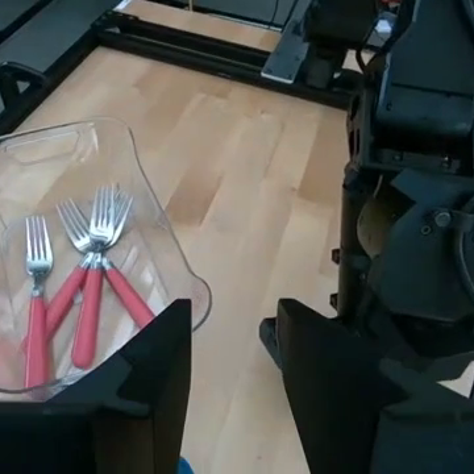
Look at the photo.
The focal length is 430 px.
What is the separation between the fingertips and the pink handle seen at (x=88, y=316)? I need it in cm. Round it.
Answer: Something like 32 cm.
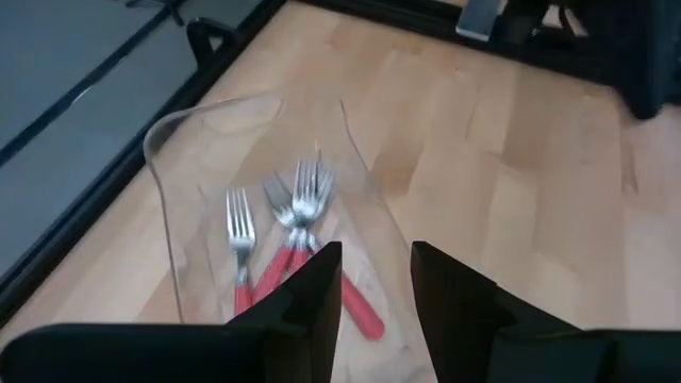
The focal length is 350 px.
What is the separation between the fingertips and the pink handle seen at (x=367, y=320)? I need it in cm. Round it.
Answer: Something like 22 cm.
